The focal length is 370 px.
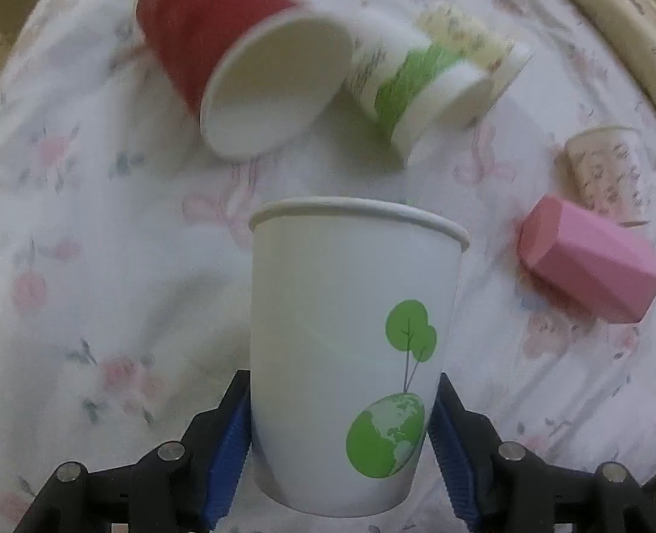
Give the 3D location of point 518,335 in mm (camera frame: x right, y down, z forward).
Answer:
(117, 41, 201)

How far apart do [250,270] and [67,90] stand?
170mm

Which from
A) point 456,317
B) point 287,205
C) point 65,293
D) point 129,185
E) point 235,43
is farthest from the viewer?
point 456,317

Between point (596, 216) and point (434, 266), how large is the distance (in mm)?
175

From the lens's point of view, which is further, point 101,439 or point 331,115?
point 331,115

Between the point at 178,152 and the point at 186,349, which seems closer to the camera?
the point at 186,349

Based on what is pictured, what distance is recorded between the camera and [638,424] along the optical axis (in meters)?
0.197

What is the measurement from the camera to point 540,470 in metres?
0.061

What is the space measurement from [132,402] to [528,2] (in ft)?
1.648

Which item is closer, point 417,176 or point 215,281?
point 215,281

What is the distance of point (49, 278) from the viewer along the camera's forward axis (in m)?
0.144

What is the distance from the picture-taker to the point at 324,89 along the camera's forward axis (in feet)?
0.608

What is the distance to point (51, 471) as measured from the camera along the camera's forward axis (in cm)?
12.1

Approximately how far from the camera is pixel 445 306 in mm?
88

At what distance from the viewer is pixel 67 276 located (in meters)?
0.149

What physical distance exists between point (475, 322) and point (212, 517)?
0.179 metres

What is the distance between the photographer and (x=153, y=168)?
7.01 inches

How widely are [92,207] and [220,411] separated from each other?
139 mm

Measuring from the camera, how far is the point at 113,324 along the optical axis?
0.509ft

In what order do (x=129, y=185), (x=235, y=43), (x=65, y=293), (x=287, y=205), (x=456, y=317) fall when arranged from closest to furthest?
(x=287, y=205) < (x=235, y=43) < (x=65, y=293) < (x=129, y=185) < (x=456, y=317)

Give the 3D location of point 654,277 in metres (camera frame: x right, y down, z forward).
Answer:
(0.213, 0.003, 0.170)

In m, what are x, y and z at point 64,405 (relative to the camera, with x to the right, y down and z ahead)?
(-0.129, 0.065, 0.135)

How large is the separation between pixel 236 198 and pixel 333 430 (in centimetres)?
14.0
